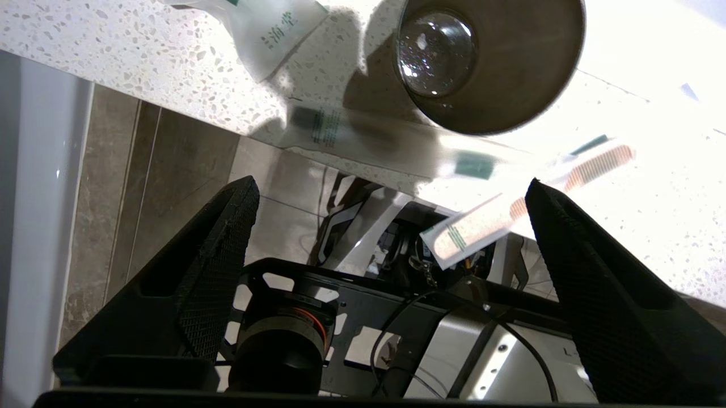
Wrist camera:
Checking: how far is the spot at pixel (333, 108) from my camera right now?
Answer:
257 mm
Where along the depth axis is the spot at pixel (683, 16), counting from the camera?
Answer:
255 mm
I wonder if the spot at pixel (622, 349) is further away from the camera than the spot at pixel (91, 170).
Answer:
nope
What's the distance from my viewpoint to the spot at pixel (175, 51)?
Answer:
251 mm
If you measured straight from the spot at pixel (91, 170) to the spot at pixel (683, 16) with a ruler, what would you get?
Answer:
679 mm
